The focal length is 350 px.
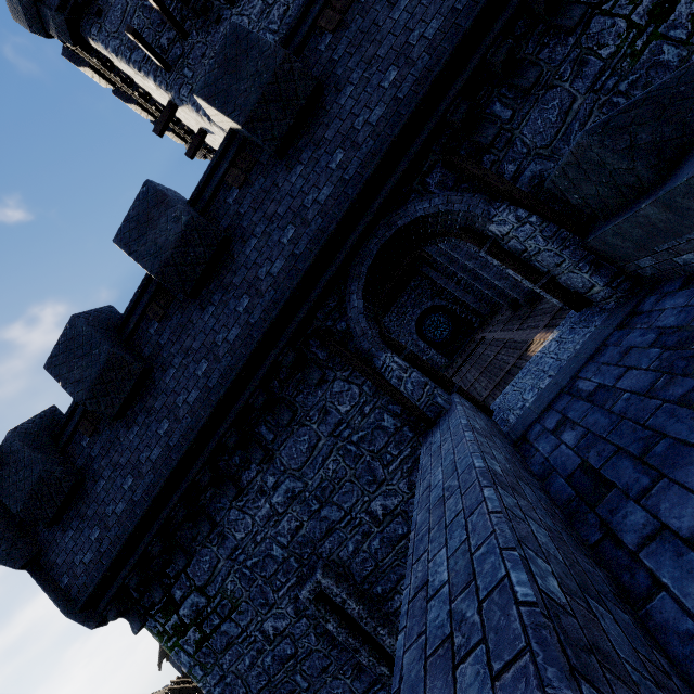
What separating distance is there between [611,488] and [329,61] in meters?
7.20

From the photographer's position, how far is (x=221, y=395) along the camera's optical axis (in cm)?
651

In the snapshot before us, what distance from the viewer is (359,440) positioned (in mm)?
6445

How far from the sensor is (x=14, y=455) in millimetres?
7230

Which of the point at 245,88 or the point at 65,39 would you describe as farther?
the point at 65,39

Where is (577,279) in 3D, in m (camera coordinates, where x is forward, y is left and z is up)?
(5.57, -3.70, 1.09)

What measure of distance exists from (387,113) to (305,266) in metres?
2.81

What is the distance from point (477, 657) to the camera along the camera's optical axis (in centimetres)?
140

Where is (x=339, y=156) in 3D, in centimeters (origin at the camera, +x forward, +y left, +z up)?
(589, 12, 323)

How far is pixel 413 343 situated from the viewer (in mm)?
23859

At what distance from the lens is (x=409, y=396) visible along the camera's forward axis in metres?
5.99

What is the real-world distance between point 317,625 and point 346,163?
28.2 feet

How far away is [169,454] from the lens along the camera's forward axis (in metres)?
6.91

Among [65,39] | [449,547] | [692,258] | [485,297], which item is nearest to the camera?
[449,547]

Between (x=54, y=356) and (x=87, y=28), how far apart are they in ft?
48.1

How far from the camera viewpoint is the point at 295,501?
6793mm

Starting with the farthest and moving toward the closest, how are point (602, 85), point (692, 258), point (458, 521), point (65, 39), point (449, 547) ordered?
1. point (65, 39)
2. point (602, 85)
3. point (692, 258)
4. point (458, 521)
5. point (449, 547)

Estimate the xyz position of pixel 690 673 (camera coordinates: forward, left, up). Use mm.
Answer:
(1666, -1648, -1570)

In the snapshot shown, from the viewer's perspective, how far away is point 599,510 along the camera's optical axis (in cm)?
289

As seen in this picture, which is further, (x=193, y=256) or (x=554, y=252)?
(x=193, y=256)

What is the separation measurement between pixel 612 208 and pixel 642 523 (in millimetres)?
3916

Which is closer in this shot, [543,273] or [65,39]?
[543,273]

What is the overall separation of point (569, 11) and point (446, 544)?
300 inches
